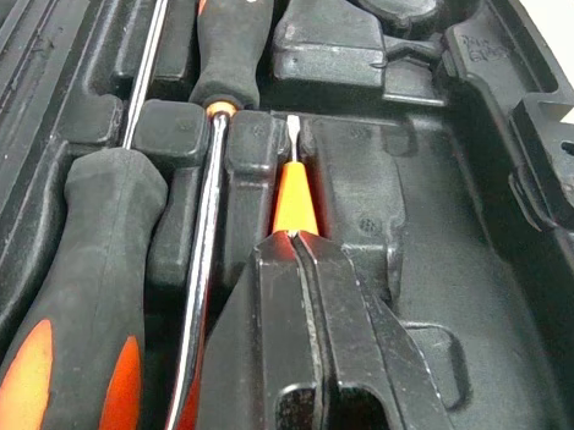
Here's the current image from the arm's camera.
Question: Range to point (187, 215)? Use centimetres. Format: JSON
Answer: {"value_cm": 10.8}

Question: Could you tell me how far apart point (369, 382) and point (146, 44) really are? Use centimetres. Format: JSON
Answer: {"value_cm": 12.2}

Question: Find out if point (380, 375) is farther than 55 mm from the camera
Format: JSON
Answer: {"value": true}

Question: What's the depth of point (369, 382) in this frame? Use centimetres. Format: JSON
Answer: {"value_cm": 6.6}

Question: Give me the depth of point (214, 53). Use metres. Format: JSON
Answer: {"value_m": 0.137}

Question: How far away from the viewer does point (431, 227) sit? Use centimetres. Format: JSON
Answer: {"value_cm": 13.2}

